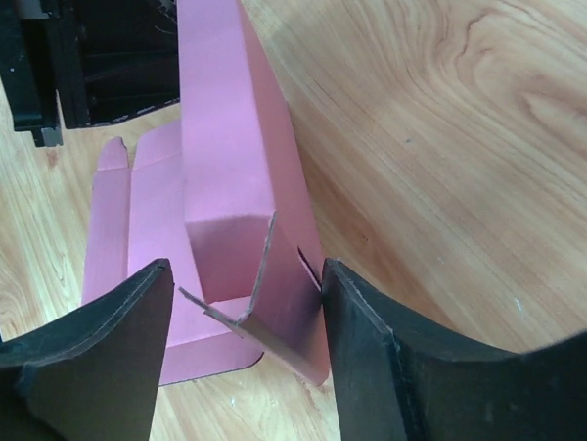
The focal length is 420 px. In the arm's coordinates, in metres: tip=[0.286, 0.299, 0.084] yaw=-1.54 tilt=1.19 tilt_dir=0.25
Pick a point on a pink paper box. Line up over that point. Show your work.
Pink paper box: at (207, 205)
Where the gripper would land: (303, 290)
Error right in the picture ≈ 0.010 m, after correcting for the viewing angle (in raw pixels, the point is left of the landing spot)
Error up in the picture ≈ 0.016 m
Picture right, in the arm's axes = (cos(yaw), sin(yaw)) = (cos(-1.54), sin(-1.54)) = (0.031, -1.000)
Picture up, in the arm's axes = (-sin(yaw), cos(yaw)) = (1.000, 0.031)
Move = error right · picture right + error up · picture up = 0.010 · (0.031, -1.000) + 0.016 · (1.000, 0.031) = (0.016, -0.010) m
Goal = tip + move = (0.286, 0.299) + (0.016, -0.010) = (0.302, 0.289) m
Distance to move = √(0.016² + (-0.010)²) = 0.019 m
Already lined up (within 0.02 m)? 0.019 < 0.02, so yes
